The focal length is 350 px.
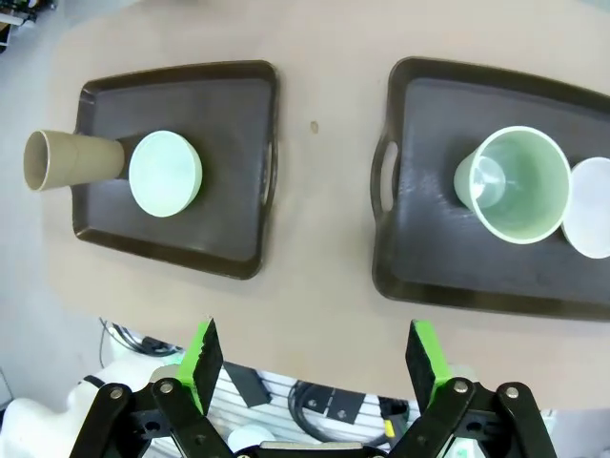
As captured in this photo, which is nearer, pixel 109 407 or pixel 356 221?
pixel 109 407

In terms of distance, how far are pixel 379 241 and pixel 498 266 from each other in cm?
15.5

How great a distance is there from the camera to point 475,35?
345mm

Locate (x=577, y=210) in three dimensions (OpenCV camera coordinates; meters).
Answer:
(0.332, -0.031, 0.333)

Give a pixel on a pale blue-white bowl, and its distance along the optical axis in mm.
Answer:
(589,207), 328 mm

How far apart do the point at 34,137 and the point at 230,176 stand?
29.4 cm

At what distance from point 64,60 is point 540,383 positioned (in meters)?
1.02

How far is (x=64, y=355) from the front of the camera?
6.635ft

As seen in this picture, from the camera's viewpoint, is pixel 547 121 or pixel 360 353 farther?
pixel 360 353

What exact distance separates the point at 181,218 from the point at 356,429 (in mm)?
534

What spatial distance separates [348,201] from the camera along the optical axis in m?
0.43

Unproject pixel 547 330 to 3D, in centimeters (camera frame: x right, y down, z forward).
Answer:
(32.6, 12.8, 37.7)

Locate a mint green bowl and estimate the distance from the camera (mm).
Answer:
(166, 173), 451 mm

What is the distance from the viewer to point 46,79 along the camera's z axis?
1.65 metres

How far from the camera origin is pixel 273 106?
0.42m

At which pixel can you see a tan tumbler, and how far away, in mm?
(71, 160), 380 mm

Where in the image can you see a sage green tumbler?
(515, 184)

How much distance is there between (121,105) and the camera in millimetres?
493

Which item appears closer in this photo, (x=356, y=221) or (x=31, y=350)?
(x=356, y=221)

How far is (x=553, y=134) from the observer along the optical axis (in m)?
0.34

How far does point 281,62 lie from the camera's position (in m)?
0.42
